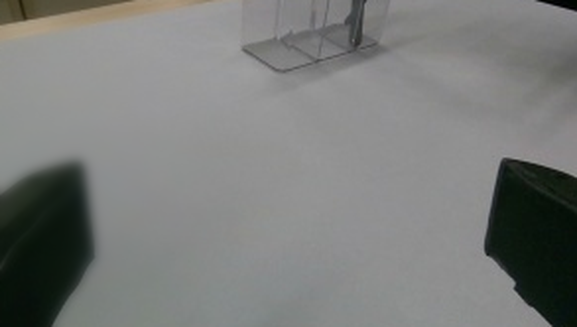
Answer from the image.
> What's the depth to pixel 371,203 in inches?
9.4
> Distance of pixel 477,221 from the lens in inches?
9.4
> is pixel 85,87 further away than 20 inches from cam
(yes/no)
No
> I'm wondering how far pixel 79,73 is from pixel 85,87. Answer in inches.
0.9
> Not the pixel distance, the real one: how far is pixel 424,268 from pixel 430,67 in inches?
9.0
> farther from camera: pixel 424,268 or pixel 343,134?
pixel 343,134
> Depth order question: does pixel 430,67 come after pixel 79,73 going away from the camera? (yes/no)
Yes
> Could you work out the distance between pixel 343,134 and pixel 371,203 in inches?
2.5
